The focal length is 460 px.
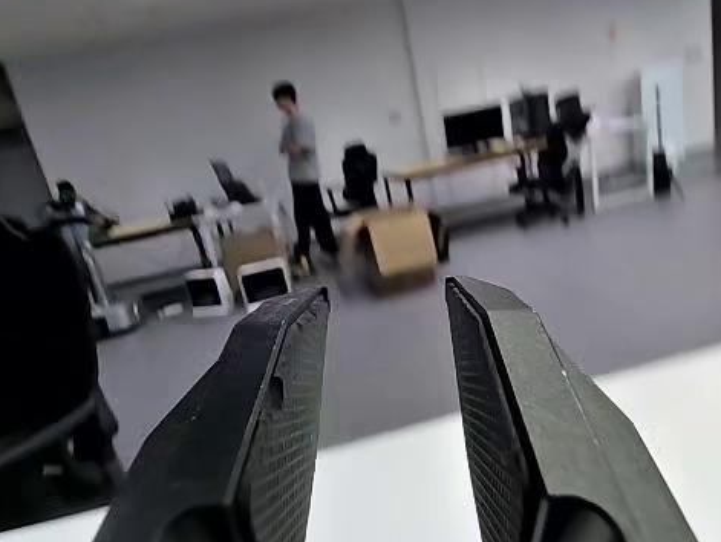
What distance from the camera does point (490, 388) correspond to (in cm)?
6.7

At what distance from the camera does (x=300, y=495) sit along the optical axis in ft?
0.232

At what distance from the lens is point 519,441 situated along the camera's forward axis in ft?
0.188

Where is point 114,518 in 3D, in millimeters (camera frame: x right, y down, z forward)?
(-28, 28, 52)

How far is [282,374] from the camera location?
0.228 feet

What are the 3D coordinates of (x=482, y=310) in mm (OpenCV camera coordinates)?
(20, 6, 77)

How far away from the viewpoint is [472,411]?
77 mm

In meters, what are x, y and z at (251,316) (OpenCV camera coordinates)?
(-0.019, 0.008, 0.079)

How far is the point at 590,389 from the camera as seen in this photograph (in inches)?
2.46

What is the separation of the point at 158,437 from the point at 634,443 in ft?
0.195

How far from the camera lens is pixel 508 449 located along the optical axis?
0.197 ft

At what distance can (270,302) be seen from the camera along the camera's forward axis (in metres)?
0.084

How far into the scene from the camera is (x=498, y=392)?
0.064 m
